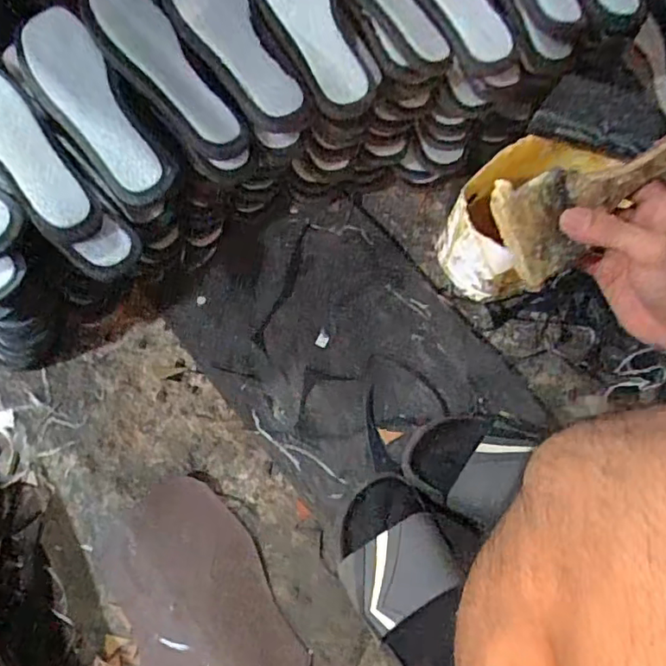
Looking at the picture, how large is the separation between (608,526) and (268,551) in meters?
0.450

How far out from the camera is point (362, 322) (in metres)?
0.673

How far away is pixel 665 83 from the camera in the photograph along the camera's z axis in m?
0.936

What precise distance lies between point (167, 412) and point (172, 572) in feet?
0.581

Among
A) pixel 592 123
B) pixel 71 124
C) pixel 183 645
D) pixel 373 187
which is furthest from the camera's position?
pixel 373 187

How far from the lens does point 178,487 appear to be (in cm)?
56.3

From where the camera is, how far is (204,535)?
21.67 inches

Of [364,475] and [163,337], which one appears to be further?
[163,337]

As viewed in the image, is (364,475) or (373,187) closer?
(364,475)

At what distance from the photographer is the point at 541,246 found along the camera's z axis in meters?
0.423

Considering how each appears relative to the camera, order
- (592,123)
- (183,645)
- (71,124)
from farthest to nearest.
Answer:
(592,123), (71,124), (183,645)

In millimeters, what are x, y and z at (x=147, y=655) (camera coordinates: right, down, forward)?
(-189, 330, 511)

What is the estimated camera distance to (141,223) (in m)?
0.570

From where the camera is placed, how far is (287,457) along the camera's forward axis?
593 millimetres

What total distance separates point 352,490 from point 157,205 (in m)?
0.361

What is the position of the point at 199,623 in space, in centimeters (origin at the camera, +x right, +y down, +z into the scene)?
(-13.5, 29.4, 51.6)

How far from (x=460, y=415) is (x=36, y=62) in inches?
23.01

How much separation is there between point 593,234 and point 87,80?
0.488 m

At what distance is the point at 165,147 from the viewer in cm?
55.6

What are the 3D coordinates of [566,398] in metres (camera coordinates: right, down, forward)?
(0.262, 0.079, 0.663)

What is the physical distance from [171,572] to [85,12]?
58.6 cm

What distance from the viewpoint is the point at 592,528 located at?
0.562 ft

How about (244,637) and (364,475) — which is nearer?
(244,637)
